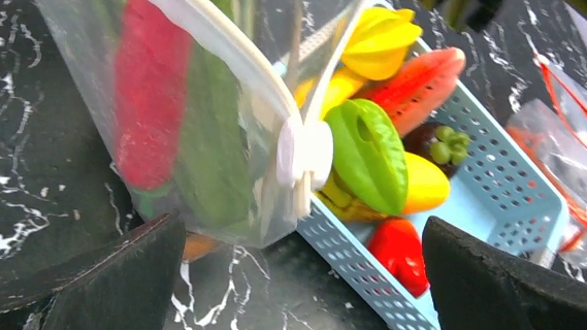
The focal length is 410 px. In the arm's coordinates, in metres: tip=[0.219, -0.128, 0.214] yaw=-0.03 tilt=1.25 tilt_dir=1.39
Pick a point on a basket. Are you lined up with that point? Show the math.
Basket: pixel (501, 200)
Going straight down, the gripper lands at: (198, 275)
Offset right in the picture ≈ 0.317 m
Offset up in the picture ≈ 0.094 m
Picture right, in the arm's axes = (cos(yaw), sin(yaw)) = (cos(-0.03), sin(-0.03)) = (1.000, -0.030)
Picture up, in the arm's axes = (-sin(yaw), cos(yaw)) = (0.030, 1.000)
Move = offset right · picture right + offset up · picture up = 0.317 · (1.000, -0.030) + 0.094 · (0.030, 1.000) = (0.320, 0.084) m
New position = tip + move = (0.219, -0.128) + (0.320, 0.084) = (0.539, -0.044) m
Distance to move = √(0.320² + 0.084²) = 0.331 m
Lined up (within 0.02 m)? 0.331 ≥ 0.02, so no
